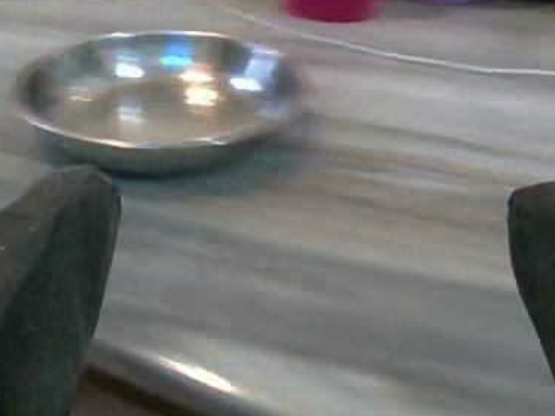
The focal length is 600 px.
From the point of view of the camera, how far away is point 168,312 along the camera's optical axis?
225 millimetres

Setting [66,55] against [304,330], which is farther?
[66,55]

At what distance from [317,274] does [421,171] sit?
0.098 m

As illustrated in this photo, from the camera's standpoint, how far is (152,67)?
36.6 centimetres

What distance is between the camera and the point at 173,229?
0.262 m

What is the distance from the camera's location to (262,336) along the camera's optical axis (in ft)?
0.718

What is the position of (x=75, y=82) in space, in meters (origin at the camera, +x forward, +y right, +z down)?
(0.349, -0.120, -0.075)

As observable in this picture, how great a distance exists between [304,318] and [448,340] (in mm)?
52

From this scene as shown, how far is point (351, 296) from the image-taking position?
237mm

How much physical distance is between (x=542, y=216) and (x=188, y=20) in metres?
0.474

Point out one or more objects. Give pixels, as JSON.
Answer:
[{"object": "thin white cable", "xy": [479, 69]}]

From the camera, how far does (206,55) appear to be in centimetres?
36.5

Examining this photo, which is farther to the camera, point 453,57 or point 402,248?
point 453,57

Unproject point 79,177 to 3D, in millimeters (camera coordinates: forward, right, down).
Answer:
(89, -30, -5)

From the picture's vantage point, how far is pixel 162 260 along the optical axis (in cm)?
24.6

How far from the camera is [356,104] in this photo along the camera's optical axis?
365 mm

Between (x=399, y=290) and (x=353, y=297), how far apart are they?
19 millimetres
